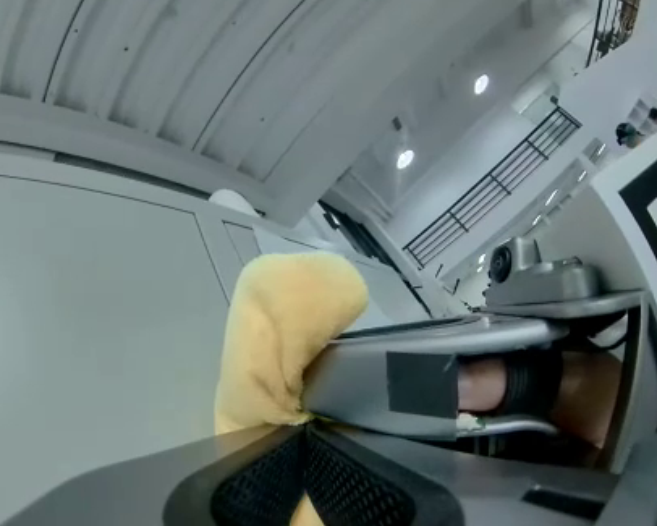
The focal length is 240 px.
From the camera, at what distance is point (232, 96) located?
1.070 m

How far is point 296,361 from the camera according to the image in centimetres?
7.8

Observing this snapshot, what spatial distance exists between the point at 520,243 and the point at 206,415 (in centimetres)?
17.7

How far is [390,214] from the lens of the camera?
6.939 meters

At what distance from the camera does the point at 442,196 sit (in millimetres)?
6363

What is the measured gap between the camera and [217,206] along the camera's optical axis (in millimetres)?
249

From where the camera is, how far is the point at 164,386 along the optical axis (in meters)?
0.093

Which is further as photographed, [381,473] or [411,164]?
[411,164]

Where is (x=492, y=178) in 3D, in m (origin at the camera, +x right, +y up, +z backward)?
(4.307, 2.307, -5.896)

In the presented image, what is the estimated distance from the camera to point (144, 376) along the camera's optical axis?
0.089 m

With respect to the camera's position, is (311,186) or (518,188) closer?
(311,186)

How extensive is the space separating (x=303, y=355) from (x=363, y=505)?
5.5 cm

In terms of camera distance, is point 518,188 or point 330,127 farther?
point 518,188

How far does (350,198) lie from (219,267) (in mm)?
5787

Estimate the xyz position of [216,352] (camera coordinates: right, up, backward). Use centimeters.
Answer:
(-6.7, -5.2, -12.9)

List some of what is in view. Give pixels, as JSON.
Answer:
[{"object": "cloth", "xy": [282, 327]}]

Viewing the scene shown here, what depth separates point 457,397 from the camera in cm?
6.2

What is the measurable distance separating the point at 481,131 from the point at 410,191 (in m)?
2.548
